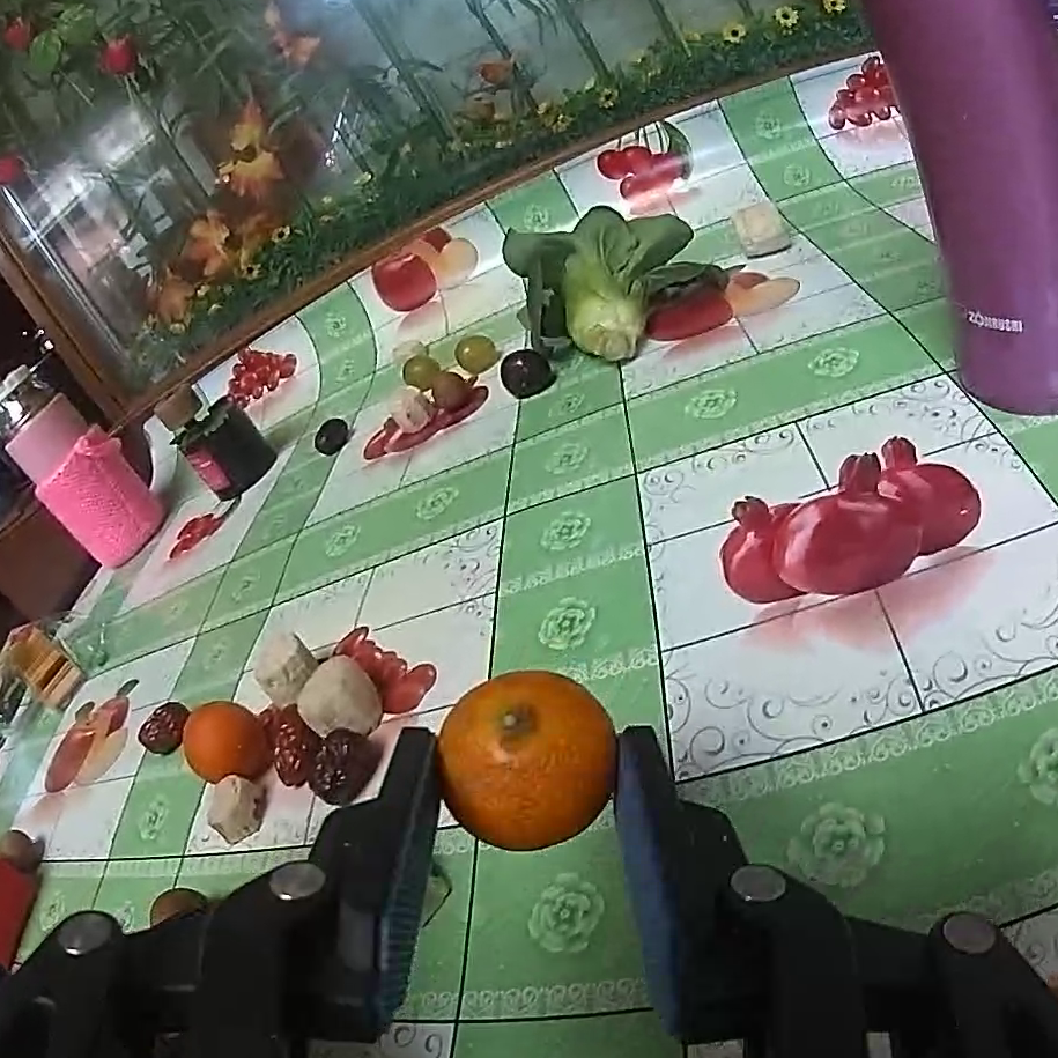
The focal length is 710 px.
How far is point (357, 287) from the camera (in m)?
0.548
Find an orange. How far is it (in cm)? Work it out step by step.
Location: (526, 746)
Opposite edges: (527, 671), (527, 850)
Size in pixels = 850 − 671 = 179 px
True size ≈ 3.1 cm
Depth = focal length × true size / size in pixels = 710 × 3.1 / 179 = 12.3 cm
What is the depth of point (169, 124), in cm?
103.8
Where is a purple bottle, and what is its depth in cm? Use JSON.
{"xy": [976, 46], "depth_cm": 12.3}
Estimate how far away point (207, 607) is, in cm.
38.4
